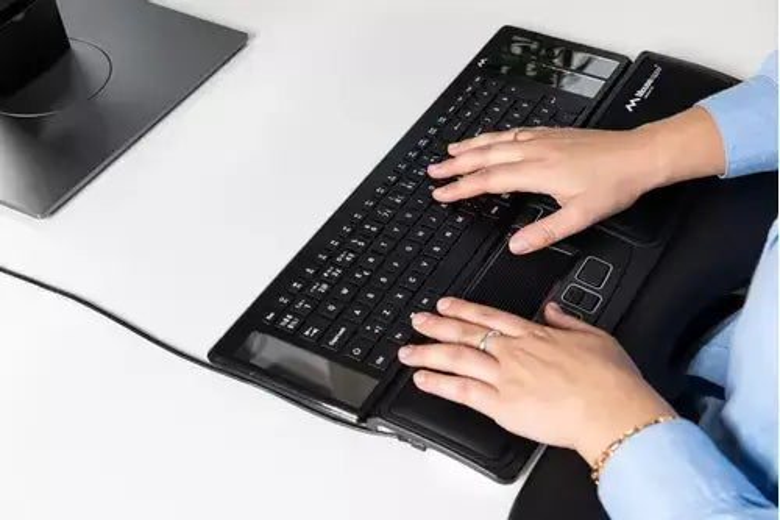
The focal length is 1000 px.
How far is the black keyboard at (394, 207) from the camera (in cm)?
77.1
